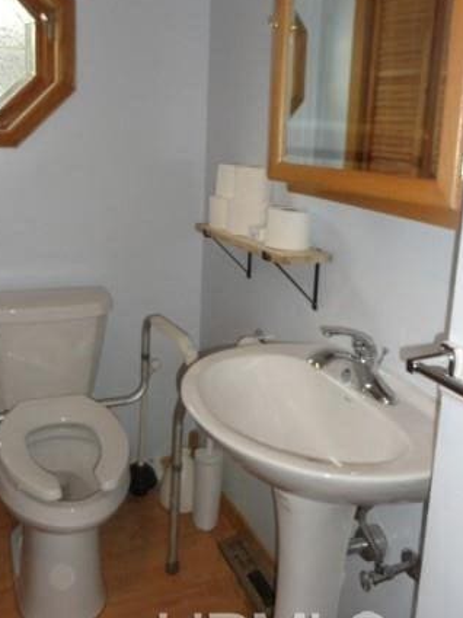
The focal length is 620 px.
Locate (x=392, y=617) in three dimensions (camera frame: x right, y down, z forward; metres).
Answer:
(0.35, 0.68, 1.46)

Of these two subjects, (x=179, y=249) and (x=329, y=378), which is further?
(x=179, y=249)

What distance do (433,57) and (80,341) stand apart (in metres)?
1.35

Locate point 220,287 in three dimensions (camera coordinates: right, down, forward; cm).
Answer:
(-4, -8, 218)

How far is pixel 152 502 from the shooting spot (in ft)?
7.59

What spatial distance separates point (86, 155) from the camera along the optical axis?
6.59 ft

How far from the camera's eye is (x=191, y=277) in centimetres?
230

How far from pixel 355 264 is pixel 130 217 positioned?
97 cm

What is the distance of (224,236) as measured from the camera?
5.86 feet

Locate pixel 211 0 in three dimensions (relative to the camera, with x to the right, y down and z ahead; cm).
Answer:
(-7, -105, 202)

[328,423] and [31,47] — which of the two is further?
[31,47]

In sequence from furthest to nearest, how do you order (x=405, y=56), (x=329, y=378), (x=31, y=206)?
(x=31, y=206) → (x=329, y=378) → (x=405, y=56)

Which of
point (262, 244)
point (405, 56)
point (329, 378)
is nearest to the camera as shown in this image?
point (405, 56)

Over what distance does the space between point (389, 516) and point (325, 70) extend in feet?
3.32

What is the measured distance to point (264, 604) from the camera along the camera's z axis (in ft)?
5.96

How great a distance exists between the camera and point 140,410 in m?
2.23

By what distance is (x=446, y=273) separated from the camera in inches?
46.2

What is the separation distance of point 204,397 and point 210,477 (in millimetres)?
916

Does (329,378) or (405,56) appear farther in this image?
(329,378)

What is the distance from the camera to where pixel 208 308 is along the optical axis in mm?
2287

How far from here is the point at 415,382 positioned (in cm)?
128

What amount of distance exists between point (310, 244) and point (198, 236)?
740mm

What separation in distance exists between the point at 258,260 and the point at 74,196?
26.0 inches
